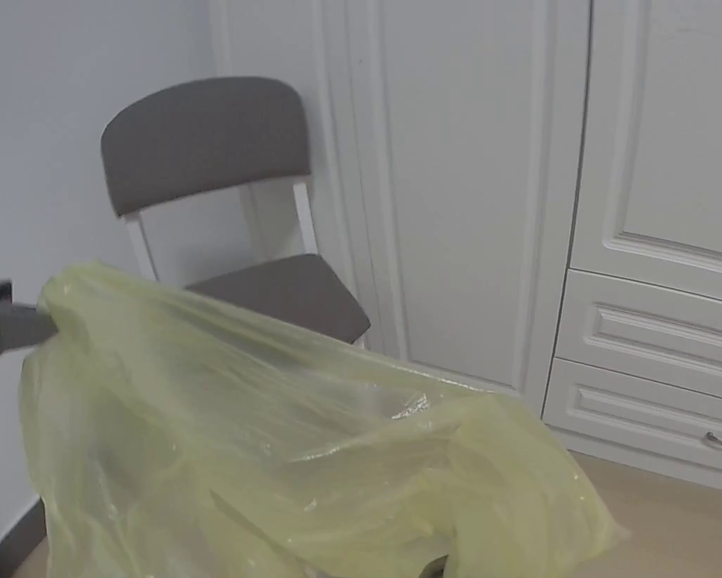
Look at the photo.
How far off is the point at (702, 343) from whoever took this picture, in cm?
Close to 42.1 centimetres.

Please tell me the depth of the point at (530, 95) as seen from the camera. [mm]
That's 480 millimetres.

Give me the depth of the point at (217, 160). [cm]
Its depth is about 68.9 centimetres.

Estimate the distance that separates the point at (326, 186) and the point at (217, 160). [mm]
Looks like 221 millimetres.

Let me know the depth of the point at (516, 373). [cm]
Depth: 68.3 centimetres.

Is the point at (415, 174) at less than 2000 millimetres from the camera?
yep

